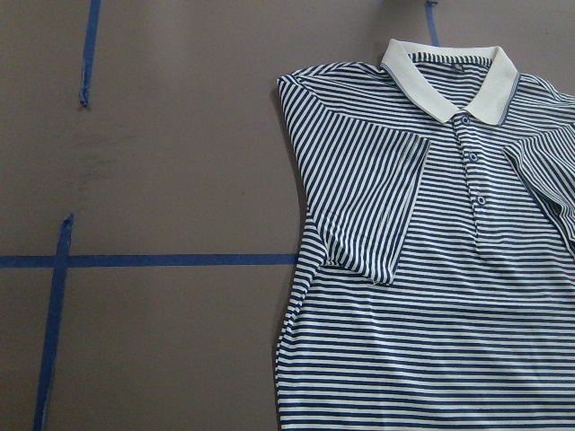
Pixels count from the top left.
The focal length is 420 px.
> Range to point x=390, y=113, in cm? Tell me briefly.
Estimated at 47.1 cm.
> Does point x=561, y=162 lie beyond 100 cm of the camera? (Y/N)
N
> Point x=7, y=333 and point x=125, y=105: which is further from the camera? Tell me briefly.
Point x=125, y=105, it's more distant.
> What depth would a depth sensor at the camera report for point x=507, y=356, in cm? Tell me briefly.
It's about 38.8 cm away.
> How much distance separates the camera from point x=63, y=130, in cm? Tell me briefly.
Roughly 38.2 cm.
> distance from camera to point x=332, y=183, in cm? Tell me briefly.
Close to 41.6 cm.
